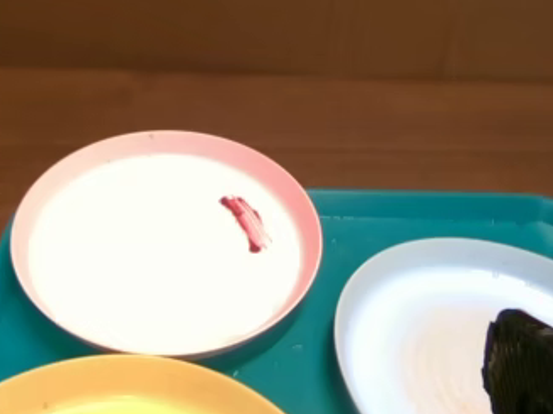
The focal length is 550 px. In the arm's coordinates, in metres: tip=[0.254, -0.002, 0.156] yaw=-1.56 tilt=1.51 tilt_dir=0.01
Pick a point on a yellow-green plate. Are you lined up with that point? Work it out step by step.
Yellow-green plate: at (114, 397)
Going straight down, the gripper lands: below the picture
Gap right in the picture ≈ -0.039 m
Gap up in the picture ≈ 0.094 m
Picture right, in the arm's axes = (cos(yaw), sin(yaw)) = (cos(-1.56), sin(-1.56)) = (0.011, -1.000)
Picture up, in the arm's axes = (-sin(yaw), cos(yaw)) = (1.000, 0.011)
Move = gap right * picture right + gap up * picture up = -0.039 * (0.011, -1.000) + 0.094 * (1.000, 0.011) = (0.094, 0.040) m
Target = tip + move = (0.254, -0.002) + (0.094, 0.040) = (0.348, 0.038) m
Length of the move = sqrt(0.094^2 + 0.040^2) = 0.102 m
Lined up (within 0.02 m)? 0.102 >= 0.02, so no
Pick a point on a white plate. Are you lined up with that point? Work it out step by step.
White plate: at (427, 293)
Going straight down, the gripper lands: below the picture
Gap right in the picture ≈ 0.133 m
Gap up in the picture ≈ 0.171 m
Picture right, in the arm's axes = (cos(yaw), sin(yaw)) = (cos(-1.56), sin(-1.56)) = (0.011, -1.000)
Picture up, in the arm's axes = (-sin(yaw), cos(yaw)) = (1.000, 0.011)
Move = gap right * picture right + gap up * picture up = 0.133 * (0.011, -1.000) + 0.171 * (1.000, 0.011) = (0.172, -0.131) m
Target = tip + move = (0.254, -0.002) + (0.172, -0.131) = (0.426, -0.133) m
Length of the move = sqrt(0.172^2 + (-0.131)^2) = 0.216 m
Lined up (within 0.02 m)? 0.216 >= 0.02, so no
